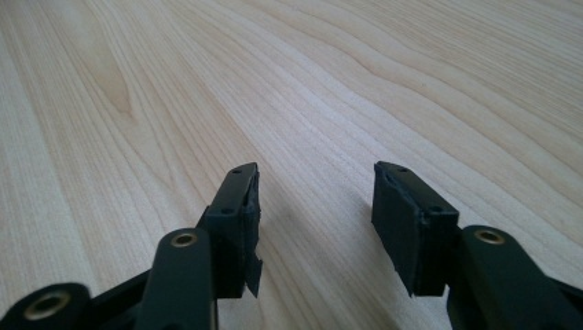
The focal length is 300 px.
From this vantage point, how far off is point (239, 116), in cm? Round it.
Around 14 cm.
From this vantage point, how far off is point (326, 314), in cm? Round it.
Around 9 cm.
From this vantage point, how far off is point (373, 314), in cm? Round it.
Around 9 cm.
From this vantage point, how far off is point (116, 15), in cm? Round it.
Around 19 cm.
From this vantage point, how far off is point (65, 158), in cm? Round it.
Around 13 cm.
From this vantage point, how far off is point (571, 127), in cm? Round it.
Around 12 cm.
